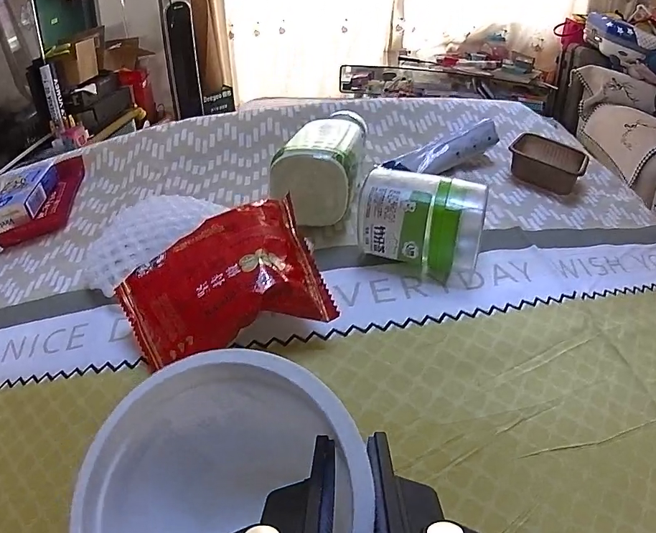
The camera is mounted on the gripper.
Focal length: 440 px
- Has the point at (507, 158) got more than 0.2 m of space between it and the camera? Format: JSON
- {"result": true}
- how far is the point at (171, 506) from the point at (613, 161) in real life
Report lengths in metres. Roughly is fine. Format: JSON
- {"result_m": 2.0}
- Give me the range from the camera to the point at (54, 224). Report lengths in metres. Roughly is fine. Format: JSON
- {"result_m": 0.3}
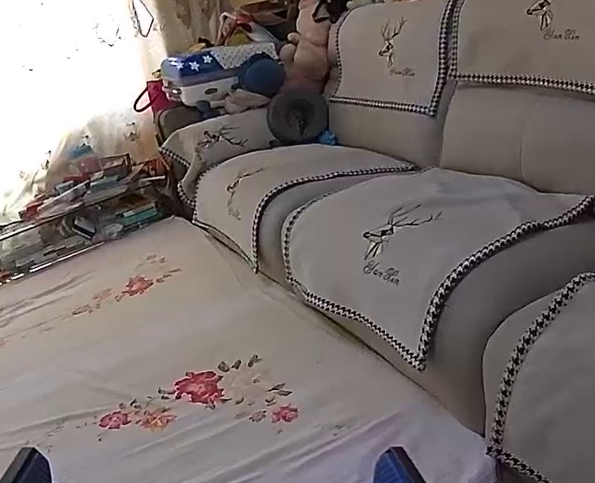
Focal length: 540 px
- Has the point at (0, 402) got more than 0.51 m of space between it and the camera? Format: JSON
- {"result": true}
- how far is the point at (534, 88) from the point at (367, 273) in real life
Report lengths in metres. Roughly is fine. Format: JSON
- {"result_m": 0.7}
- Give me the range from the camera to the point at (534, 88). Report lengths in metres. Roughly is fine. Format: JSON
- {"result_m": 1.3}
